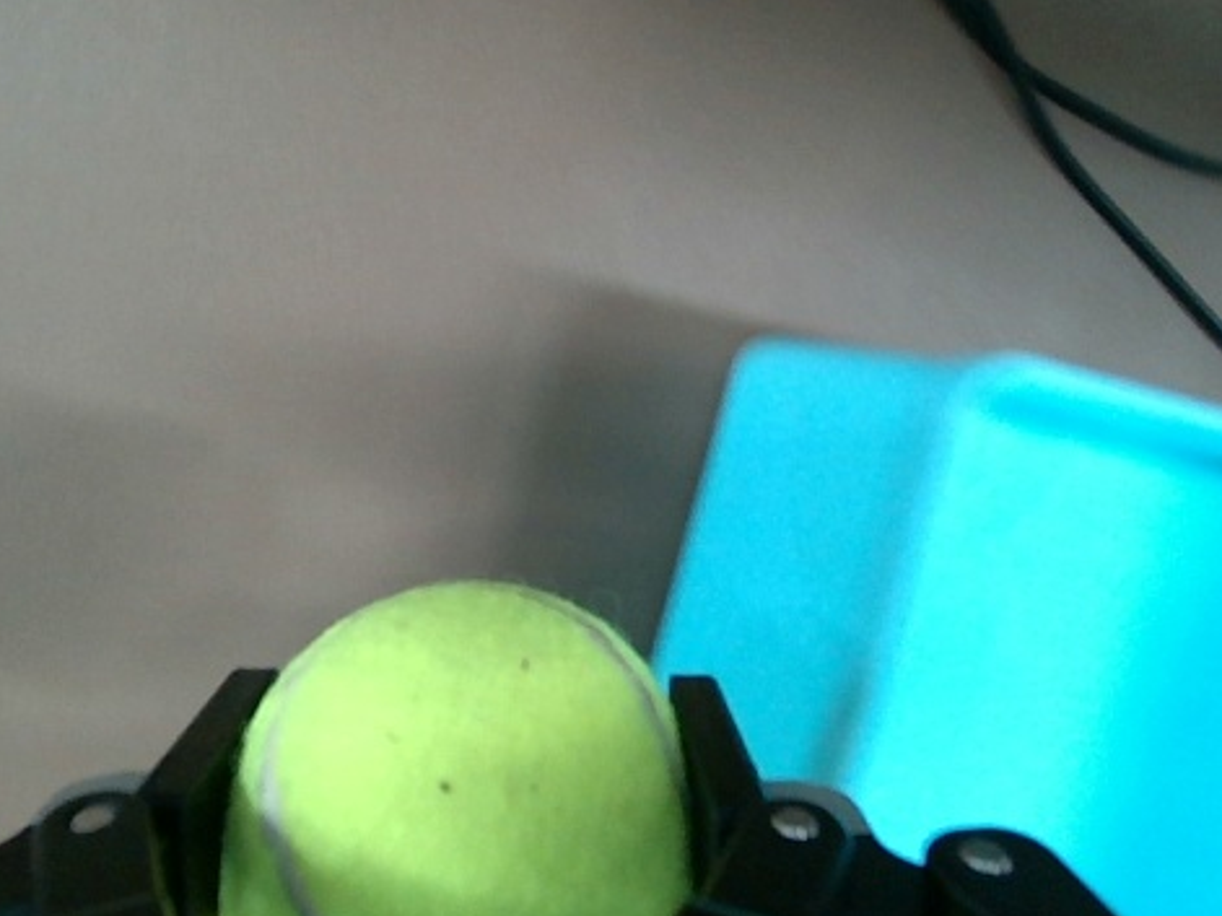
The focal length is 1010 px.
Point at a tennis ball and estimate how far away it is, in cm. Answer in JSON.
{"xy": [455, 803], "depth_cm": 11.9}
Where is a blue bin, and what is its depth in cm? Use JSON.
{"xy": [1044, 598], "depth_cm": 31.5}
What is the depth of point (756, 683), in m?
0.221
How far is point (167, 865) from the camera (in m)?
0.117
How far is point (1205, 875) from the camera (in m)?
0.327
